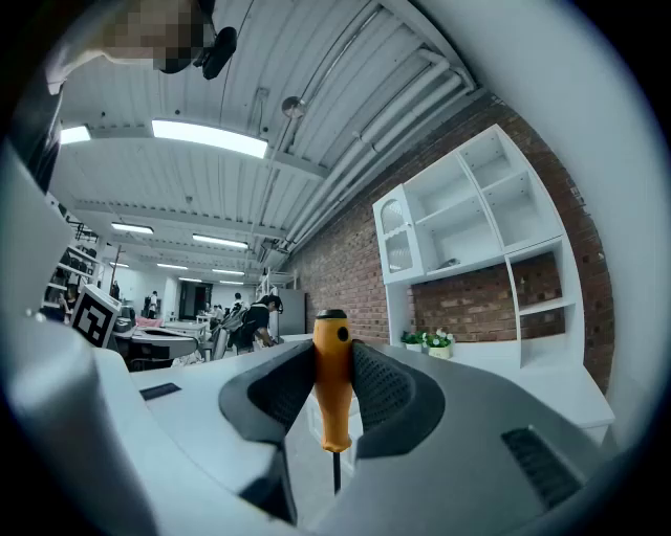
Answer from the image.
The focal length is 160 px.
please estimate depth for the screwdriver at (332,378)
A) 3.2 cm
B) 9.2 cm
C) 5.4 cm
B

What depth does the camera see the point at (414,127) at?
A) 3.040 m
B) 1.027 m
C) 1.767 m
B

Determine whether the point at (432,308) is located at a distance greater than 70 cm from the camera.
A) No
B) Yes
B

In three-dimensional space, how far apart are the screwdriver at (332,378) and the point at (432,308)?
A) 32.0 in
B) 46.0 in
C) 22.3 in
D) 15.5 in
B

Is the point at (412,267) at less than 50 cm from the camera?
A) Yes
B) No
B

